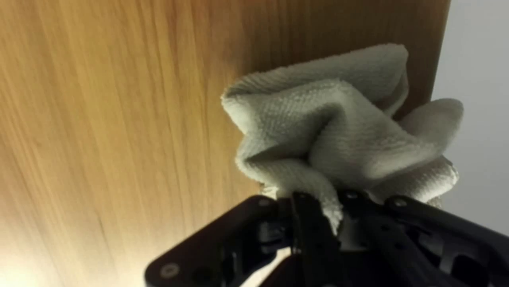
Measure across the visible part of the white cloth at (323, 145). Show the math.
Physical span ≈ 11.3 cm
Opposite edges: (238, 167), (463, 111)
Apparent span = sqrt((463 - 238)^2 + (167 - 111)^2) = 232 px
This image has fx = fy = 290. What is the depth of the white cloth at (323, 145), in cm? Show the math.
Depth = focal length * physical span / apparent span = 290 * 11.3 / 232 = 14.1 cm
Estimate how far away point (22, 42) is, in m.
0.15
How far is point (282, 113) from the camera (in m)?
0.13
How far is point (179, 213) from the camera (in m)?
0.20
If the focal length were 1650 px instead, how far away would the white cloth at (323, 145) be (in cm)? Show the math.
Depth = focal length * physical span / apparent span = 1650 * 11.3 / 232 = 80.4 cm
